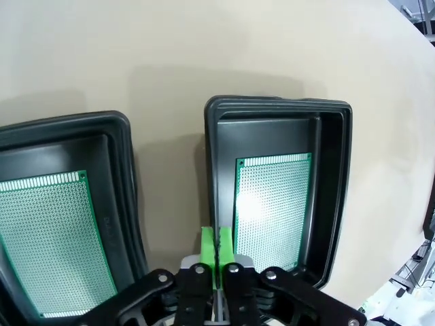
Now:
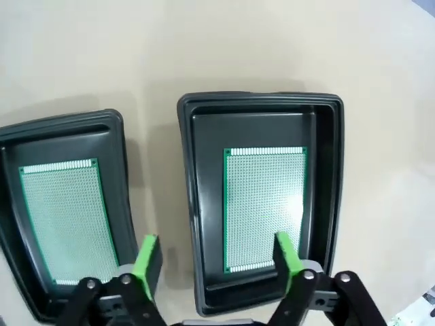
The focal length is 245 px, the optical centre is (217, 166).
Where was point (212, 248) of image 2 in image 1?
hidden
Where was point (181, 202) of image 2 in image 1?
[187, 217]
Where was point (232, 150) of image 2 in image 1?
[245, 160]
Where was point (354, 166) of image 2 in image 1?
hidden
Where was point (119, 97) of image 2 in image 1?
[116, 93]
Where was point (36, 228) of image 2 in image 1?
[14, 257]
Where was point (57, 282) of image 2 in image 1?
[45, 316]
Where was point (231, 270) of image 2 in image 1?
hidden
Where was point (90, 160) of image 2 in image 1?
[77, 173]
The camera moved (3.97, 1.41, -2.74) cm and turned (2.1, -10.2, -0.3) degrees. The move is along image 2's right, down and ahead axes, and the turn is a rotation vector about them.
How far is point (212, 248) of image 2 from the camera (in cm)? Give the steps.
In image 1: hidden, so can't triangulate
Depth ~ 21.6 cm
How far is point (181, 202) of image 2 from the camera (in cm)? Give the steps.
In image 1: (187, 217)
Lens distortion: small
Corrected for the turn = (187, 217) rotated by (-2.1, 10.2, 0.3) degrees = (230, 226)
Parallax in x = 230 - 181 = 49 px
Pixels from centre = 230 - 217 = 13 px
Depth = (focal length * move right - pixels from centre * move ahead) / parallax = (245 * 3.97 - 13 * (-2.74)) / 49 = (972.65 - (-35.62)) / 49 = 1008.27 / 49 = 20.6 cm
